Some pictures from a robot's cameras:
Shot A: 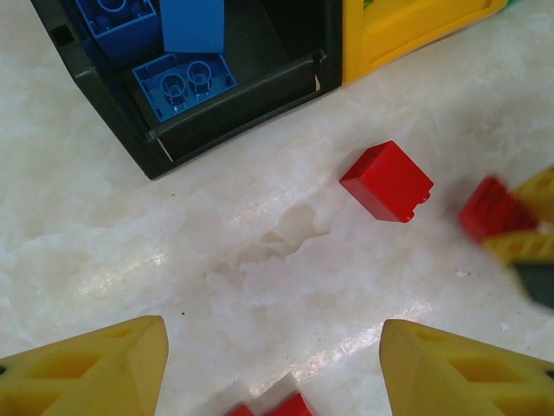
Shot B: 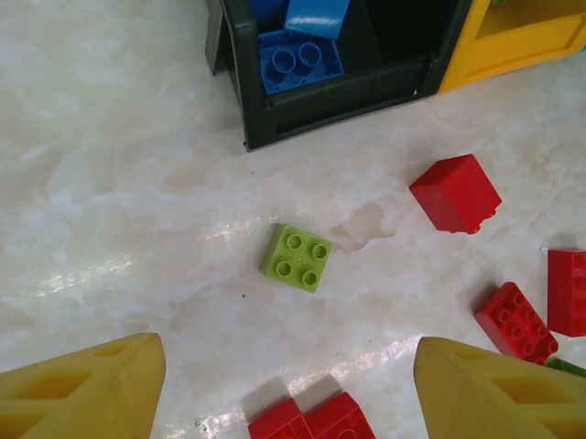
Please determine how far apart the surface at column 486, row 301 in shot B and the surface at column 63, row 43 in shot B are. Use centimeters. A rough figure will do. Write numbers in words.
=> Thirty-two centimetres
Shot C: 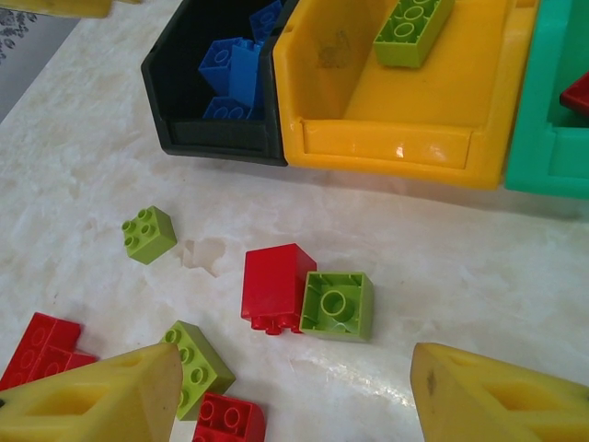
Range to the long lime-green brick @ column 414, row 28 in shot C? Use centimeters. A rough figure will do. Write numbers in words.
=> Twenty-four centimetres
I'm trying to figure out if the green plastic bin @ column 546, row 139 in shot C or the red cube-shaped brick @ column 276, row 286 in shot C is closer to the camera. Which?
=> The green plastic bin
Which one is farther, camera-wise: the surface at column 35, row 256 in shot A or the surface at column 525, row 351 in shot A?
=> The surface at column 525, row 351 in shot A
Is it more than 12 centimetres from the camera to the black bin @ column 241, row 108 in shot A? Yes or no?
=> Yes
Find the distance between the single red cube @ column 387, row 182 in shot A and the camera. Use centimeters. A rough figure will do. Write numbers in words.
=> Twenty centimetres
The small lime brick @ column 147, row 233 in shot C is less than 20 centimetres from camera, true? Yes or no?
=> No
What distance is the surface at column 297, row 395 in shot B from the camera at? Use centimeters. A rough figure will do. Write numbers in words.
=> Twenty-three centimetres
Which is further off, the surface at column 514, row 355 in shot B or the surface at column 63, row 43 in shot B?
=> The surface at column 514, row 355 in shot B
